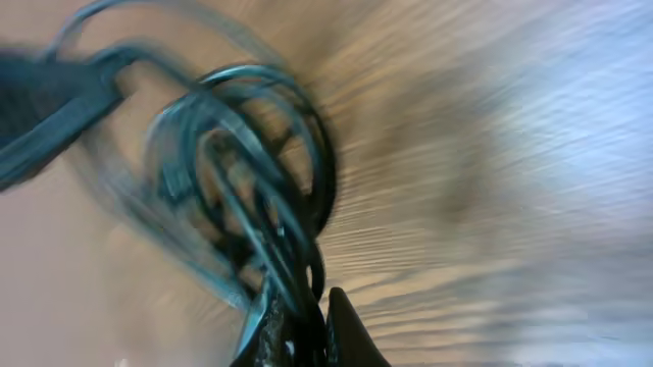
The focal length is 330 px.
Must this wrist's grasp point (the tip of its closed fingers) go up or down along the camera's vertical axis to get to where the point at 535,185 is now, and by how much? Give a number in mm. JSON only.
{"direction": "up", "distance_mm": 33}

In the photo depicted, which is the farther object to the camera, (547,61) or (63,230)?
(63,230)

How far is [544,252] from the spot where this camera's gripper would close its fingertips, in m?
0.123

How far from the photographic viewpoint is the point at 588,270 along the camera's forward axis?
0.478 ft

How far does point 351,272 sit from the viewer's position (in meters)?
0.244

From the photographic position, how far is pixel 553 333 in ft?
0.515

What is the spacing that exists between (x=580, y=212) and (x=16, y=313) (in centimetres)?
101.0

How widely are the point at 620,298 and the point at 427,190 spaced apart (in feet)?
0.320

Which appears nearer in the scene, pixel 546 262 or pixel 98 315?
pixel 546 262

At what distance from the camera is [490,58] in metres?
0.167

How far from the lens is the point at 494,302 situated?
0.175m

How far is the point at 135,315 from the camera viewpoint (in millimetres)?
662

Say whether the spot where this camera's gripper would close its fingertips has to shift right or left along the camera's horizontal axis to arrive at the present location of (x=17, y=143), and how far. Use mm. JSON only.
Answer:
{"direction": "left", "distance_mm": 119}

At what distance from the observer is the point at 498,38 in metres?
0.164

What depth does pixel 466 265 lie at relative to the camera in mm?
184

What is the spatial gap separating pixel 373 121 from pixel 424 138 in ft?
0.127

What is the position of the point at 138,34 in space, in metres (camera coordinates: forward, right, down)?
(0.532, -0.301, -0.240)

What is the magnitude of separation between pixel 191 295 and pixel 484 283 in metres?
0.400

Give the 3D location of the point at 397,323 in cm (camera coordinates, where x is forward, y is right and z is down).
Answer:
(21.9, 4.9, 9.4)

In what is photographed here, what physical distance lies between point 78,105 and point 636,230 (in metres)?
0.232

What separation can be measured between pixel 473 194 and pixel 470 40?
8.2cm

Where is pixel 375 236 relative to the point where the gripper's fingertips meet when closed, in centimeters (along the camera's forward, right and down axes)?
(13.2, 3.6, 0.2)

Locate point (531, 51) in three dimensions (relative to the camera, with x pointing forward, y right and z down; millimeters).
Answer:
(155, 98, -62)

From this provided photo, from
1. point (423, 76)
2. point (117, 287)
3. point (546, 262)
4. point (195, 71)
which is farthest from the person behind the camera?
point (117, 287)

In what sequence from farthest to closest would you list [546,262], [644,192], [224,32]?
[224,32] > [546,262] > [644,192]

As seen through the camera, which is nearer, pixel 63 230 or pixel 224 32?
pixel 224 32

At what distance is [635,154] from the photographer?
132 mm
